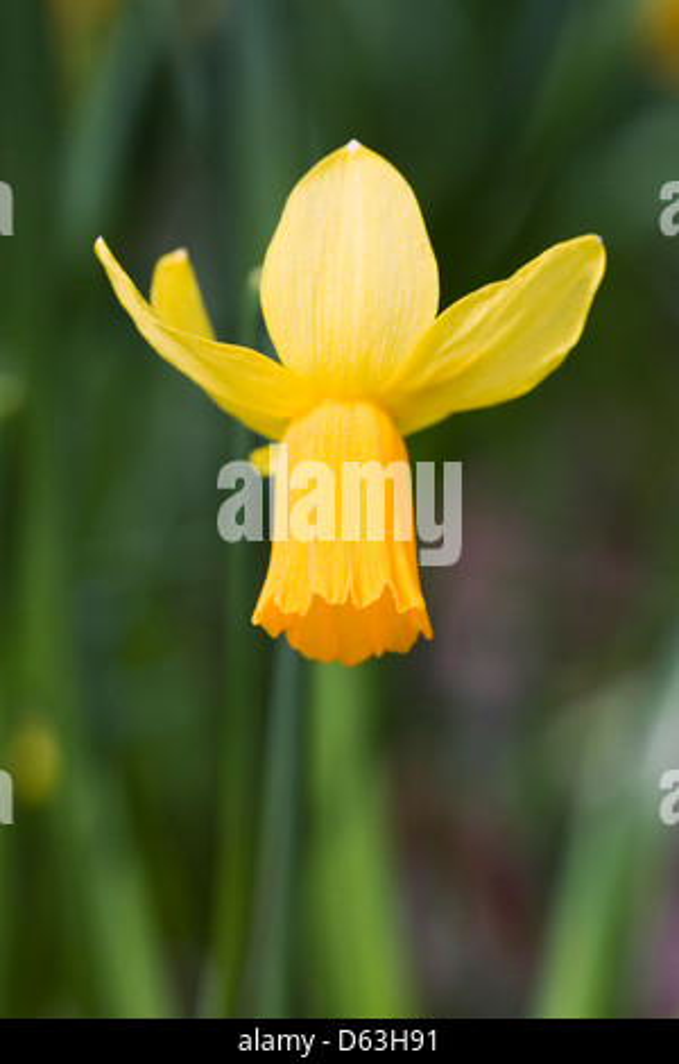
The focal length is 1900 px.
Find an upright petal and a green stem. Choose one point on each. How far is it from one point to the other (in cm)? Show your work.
Upright petal: pixel (349, 275), depth: about 20.9 cm
Green stem: pixel (234, 745), depth: about 24.4 cm
Difference across the image: about 5.8 cm
Depth difference = 24.4 - 20.9 = 3.5 cm
Distance = sqrt(difference across the image^2 + depth difference^2) = sqrt(5.8^2 + 3.5^2) = 6.8 cm
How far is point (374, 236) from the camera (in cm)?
20.6
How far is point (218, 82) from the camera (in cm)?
30.1
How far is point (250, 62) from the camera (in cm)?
30.2
